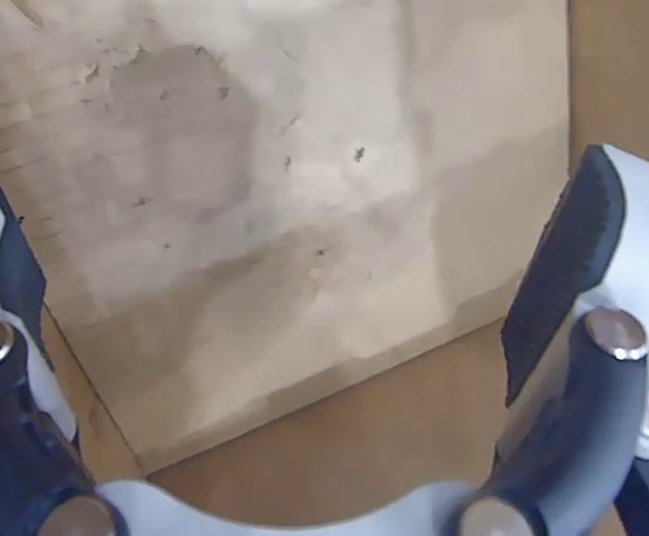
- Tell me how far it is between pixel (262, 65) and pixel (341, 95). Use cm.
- 3.2 cm
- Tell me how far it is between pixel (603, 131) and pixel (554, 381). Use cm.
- 18.2 cm
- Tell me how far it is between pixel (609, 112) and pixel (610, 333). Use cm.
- 17.3 cm
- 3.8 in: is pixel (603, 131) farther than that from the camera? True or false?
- true
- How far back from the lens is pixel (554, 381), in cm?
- 8.3 cm
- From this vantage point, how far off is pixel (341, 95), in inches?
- 7.8 in
